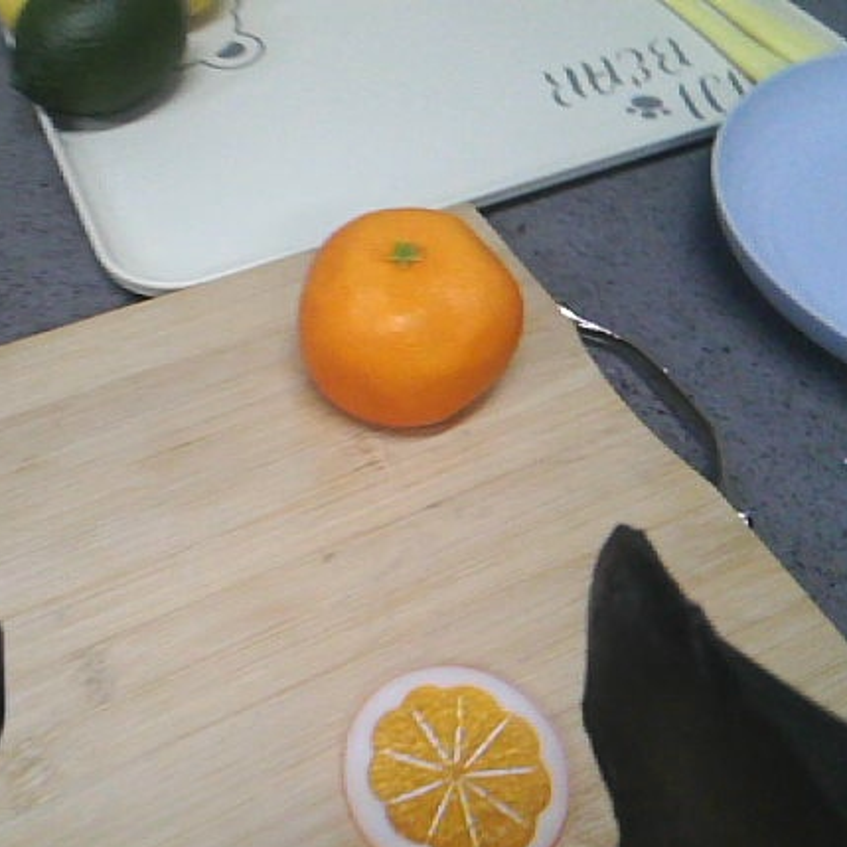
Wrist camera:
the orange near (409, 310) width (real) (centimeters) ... 7.1
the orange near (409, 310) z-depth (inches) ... 11.7
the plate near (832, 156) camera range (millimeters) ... 430
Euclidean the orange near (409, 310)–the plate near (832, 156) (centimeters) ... 25.4
